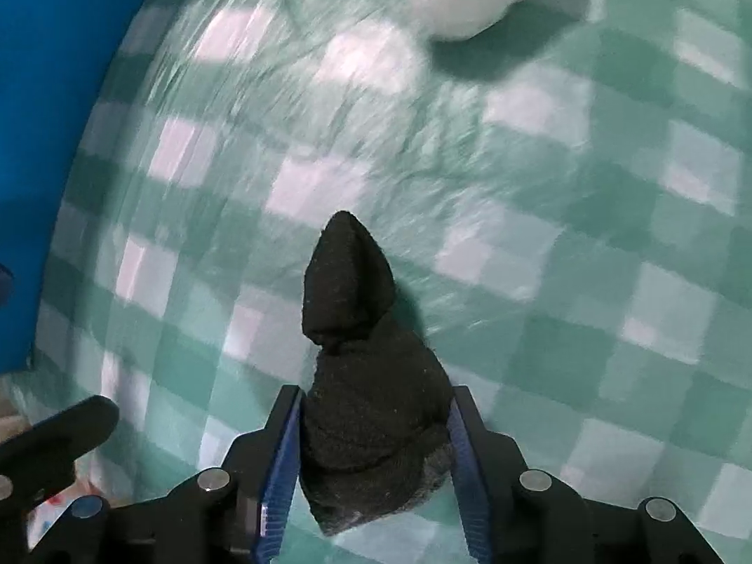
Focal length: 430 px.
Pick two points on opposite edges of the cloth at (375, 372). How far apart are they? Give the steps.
Real size ≈ 3.5 cm
Endpoints: (315, 372), (445, 372)
Size in the image = 445 - 315 = 130 px
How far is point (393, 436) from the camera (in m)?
0.10
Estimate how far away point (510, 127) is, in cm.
14.3
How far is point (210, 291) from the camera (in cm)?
17.1
